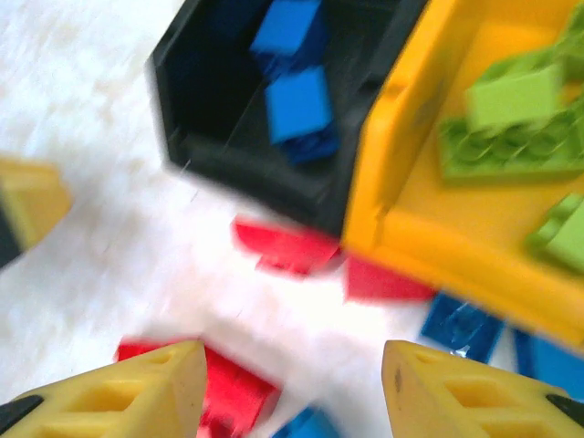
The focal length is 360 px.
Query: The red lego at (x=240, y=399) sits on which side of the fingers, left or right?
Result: Left
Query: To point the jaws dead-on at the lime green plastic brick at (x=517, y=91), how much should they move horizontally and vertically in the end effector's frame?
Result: 9.5cm to the right; 5.7cm up
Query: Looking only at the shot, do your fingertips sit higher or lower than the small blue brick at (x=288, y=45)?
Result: Lower
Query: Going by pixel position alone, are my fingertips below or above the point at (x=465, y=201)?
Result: Below
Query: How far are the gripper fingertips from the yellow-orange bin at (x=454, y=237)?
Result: Approximately 9.2cm
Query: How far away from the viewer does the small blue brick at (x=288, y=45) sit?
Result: Approximately 21.6cm
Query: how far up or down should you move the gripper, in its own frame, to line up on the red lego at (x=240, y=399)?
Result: 8.6cm down
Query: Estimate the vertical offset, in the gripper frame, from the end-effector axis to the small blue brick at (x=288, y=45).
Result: 7.5cm up
